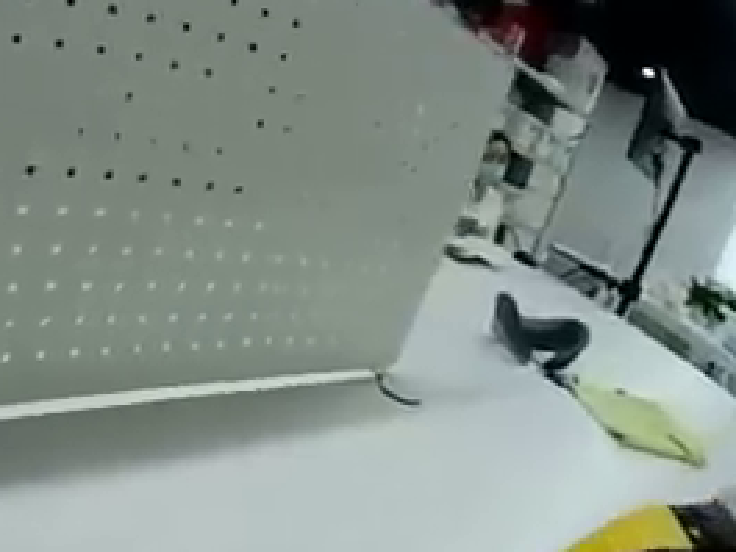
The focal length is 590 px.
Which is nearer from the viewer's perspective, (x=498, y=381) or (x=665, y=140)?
(x=498, y=381)

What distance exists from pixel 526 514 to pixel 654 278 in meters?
3.496

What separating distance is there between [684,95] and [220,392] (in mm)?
6028

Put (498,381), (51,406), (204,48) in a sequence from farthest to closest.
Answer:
(498,381) → (51,406) → (204,48)

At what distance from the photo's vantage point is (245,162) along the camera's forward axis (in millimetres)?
412

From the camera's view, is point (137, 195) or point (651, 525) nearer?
point (651, 525)

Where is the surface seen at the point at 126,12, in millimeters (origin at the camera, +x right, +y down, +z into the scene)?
(-132, -165, 304)

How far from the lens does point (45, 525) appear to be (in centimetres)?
27.6

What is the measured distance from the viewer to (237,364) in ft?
1.622

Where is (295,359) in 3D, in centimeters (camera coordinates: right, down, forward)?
(-6.8, 7.8, 54.4)

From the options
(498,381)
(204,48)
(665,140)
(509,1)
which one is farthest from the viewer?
(509,1)

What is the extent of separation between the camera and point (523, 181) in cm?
469.3

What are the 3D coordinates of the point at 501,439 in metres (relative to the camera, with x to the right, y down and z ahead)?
(0.149, 0.173, 0.616)

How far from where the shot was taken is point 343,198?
19.40 inches

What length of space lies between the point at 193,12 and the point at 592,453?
647mm

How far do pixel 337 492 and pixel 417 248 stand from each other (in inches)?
10.66

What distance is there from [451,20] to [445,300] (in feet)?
2.204

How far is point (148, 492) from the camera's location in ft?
1.111

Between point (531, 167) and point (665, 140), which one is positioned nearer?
point (665, 140)

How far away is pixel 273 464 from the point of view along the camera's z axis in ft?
1.379

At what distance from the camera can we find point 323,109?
43.8cm

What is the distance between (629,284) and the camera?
81.90 inches

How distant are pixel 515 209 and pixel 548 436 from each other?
178.17 inches
